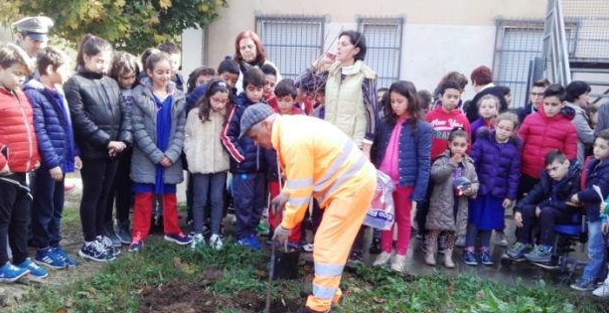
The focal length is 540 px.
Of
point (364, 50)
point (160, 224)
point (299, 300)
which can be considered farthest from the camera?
point (160, 224)

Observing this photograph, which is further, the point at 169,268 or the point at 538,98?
the point at 538,98

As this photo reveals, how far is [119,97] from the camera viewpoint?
500cm

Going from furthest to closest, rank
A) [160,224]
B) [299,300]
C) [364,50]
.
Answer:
[160,224], [364,50], [299,300]

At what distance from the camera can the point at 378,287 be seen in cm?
461

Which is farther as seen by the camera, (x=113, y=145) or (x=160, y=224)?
(x=160, y=224)

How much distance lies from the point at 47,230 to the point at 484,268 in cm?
401

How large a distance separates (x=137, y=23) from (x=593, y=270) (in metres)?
7.76

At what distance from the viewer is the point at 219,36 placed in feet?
38.2

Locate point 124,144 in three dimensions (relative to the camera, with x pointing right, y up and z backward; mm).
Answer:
(-1628, 108, -4962)

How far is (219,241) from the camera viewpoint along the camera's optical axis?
525 centimetres

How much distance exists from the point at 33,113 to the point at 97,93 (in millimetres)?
620

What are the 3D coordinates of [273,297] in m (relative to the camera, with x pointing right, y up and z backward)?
(-0.24, -1.09, -4.23)

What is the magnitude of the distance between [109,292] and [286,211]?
169 cm

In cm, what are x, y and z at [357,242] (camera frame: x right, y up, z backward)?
(51, -83, -521)

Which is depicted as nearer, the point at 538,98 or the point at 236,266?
the point at 236,266

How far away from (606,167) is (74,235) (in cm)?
522

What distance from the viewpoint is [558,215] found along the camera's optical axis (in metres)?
4.96

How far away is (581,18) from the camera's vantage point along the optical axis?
10262mm

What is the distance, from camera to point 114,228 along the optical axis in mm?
5783

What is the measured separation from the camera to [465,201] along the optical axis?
5.30 m

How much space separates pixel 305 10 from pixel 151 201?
700cm

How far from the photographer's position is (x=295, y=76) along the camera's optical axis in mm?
11862
